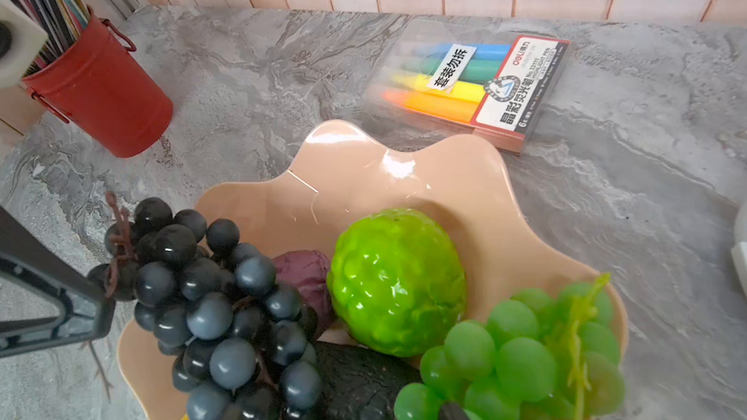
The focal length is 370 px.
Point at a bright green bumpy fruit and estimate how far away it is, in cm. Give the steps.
Location: (396, 283)
Edges: (333, 307), (459, 260)
Size in the image = sqrt((459 - 333)**2 + (307 - 260)**2) = 134 px
Actual size ~ 6.8 cm
Distance = focal length * actual size / size in the image = 370 * 6.8 / 134 = 18.8 cm
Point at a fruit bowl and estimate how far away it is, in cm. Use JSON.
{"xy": [346, 178], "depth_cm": 25.4}
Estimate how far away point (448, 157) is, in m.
0.220
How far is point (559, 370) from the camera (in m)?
0.121
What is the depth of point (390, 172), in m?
0.243
